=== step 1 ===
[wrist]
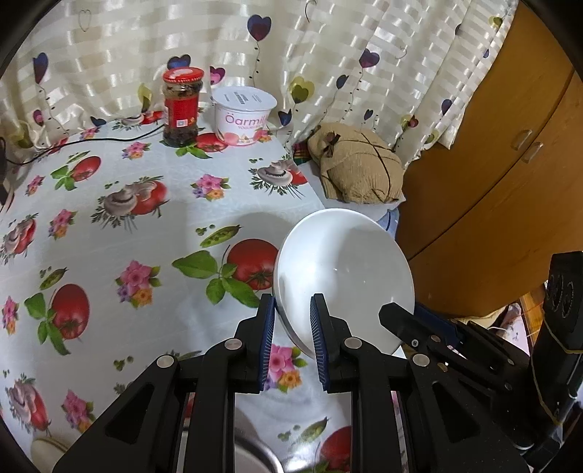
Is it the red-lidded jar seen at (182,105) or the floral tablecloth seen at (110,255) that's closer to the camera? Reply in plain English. That would be the floral tablecloth.
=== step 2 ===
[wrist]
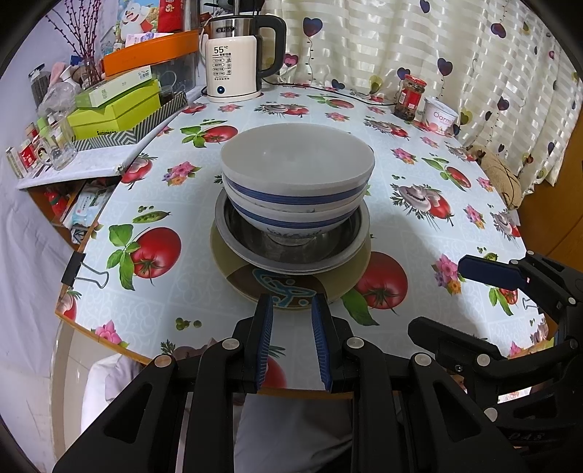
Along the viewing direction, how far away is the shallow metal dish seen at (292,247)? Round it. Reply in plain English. I'd say 19cm.
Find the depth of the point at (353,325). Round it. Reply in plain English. It's about 19cm away.
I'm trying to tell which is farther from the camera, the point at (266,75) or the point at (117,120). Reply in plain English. The point at (266,75) is the more distant one.
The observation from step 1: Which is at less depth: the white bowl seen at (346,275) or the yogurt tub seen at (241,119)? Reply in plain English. Pretty sure it's the white bowl.
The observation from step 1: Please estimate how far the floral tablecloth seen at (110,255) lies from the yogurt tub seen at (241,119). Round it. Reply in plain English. Best guess: 28cm.
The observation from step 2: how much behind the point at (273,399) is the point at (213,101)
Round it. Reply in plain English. By about 26cm.
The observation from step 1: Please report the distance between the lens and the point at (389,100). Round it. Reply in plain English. 60cm.
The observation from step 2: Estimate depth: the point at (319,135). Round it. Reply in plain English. 18cm, roughly.
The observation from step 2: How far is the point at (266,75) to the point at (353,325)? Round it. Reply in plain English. They're about 57cm apart.
